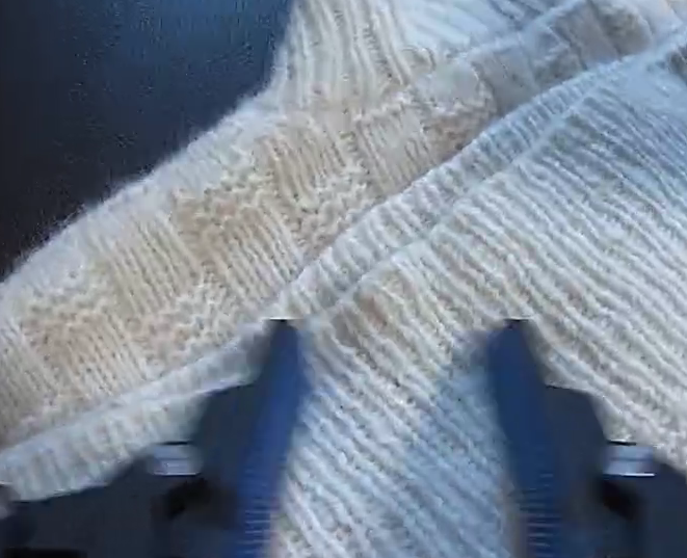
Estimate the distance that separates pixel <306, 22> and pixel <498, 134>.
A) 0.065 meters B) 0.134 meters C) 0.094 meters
A
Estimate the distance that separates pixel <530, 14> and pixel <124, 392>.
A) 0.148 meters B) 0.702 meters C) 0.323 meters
A
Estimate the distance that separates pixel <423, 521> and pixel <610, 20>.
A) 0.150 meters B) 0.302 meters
A
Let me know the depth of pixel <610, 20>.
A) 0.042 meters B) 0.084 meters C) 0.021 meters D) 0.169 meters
D
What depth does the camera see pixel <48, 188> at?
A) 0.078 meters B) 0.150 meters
B
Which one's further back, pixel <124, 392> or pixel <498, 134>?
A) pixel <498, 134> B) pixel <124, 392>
A
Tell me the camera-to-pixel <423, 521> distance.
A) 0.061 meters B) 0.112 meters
B
